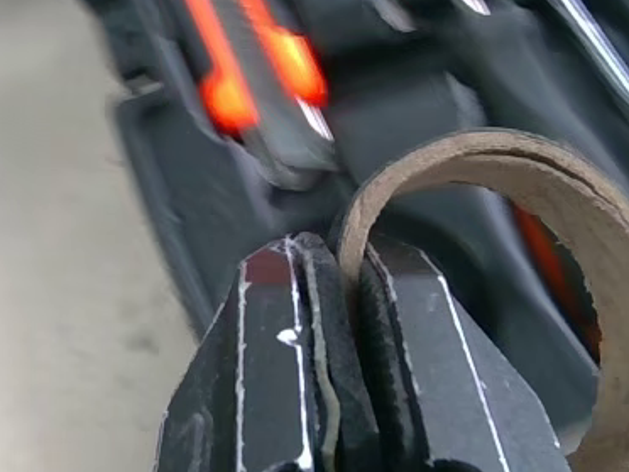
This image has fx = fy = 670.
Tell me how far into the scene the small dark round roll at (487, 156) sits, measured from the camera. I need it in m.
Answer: 0.10 m.
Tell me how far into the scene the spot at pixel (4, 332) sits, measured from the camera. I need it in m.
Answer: 0.18 m.
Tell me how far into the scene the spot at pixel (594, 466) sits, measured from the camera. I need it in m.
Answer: 0.10 m.
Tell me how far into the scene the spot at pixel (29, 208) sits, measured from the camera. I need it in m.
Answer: 0.19 m.
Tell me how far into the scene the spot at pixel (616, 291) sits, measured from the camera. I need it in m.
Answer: 0.11 m.
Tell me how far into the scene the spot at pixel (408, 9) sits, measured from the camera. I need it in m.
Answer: 0.19 m.
